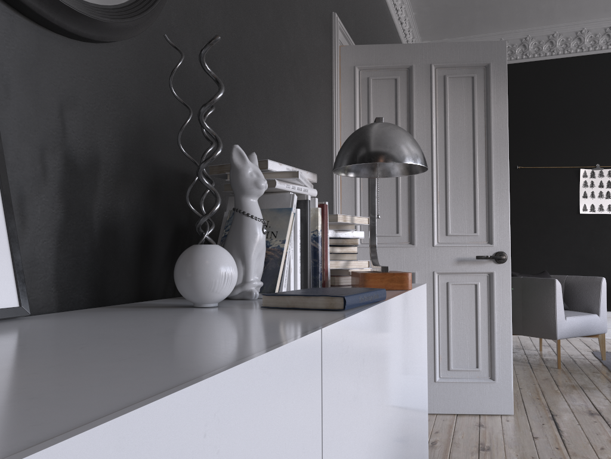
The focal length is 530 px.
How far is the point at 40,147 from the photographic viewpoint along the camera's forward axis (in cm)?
111

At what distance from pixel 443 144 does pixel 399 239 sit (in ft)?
2.22

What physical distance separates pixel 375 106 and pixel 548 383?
2.57 m

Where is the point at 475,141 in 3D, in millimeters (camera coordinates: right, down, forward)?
(1093, -632, 3394)

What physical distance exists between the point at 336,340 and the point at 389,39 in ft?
16.9

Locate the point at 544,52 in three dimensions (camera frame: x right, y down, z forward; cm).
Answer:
(304, -239, 674)

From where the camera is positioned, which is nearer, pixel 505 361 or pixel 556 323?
pixel 505 361

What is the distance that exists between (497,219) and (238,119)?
2011 millimetres

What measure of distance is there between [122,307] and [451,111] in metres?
2.82

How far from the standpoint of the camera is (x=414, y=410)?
1741mm

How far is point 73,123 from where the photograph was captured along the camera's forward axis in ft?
3.96

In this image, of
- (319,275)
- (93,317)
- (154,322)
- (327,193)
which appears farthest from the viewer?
(327,193)

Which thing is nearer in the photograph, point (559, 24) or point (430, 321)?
point (430, 321)

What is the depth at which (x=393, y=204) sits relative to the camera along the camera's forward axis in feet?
11.2

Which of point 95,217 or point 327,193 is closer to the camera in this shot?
point 95,217

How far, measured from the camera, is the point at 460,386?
10.9ft

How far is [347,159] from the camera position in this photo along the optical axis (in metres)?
1.73

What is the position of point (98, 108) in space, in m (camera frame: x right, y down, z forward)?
(-0.50, -0.32, 1.29)

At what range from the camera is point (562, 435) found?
2.94 metres

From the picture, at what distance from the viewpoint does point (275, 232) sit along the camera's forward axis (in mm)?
1459

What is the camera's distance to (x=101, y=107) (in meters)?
1.30

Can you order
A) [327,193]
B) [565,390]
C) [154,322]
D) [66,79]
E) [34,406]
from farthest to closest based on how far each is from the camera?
[565,390] > [327,193] > [66,79] > [154,322] > [34,406]

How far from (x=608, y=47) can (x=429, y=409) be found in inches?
218
